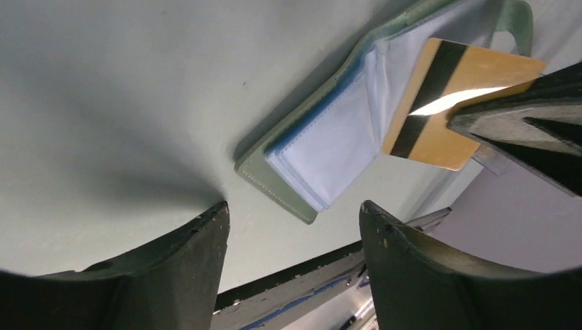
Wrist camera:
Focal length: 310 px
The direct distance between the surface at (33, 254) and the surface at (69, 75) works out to 6.4 cm.
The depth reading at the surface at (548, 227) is 63.4 cm.
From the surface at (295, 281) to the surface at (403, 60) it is 23.0 cm.
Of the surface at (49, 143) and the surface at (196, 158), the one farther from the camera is the surface at (196, 158).
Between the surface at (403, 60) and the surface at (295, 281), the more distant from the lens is the surface at (295, 281).
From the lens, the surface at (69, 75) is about 7.5 cm away.
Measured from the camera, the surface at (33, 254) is 10.0 cm away.
